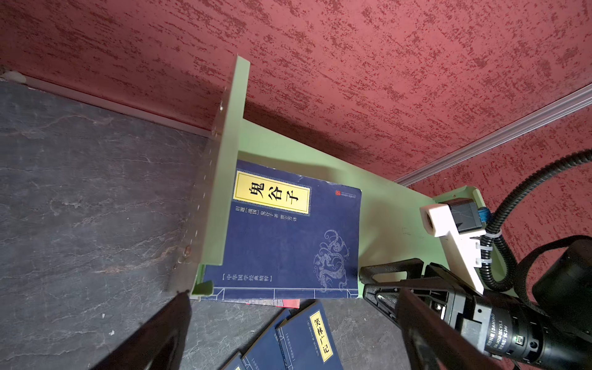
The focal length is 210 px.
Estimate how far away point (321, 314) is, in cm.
50.5
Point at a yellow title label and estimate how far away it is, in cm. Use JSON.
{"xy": [260, 190], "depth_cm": 23.3}
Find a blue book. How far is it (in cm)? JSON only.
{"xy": [290, 249], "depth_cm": 23.1}
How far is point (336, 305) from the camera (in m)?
0.564
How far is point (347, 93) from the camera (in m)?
0.489
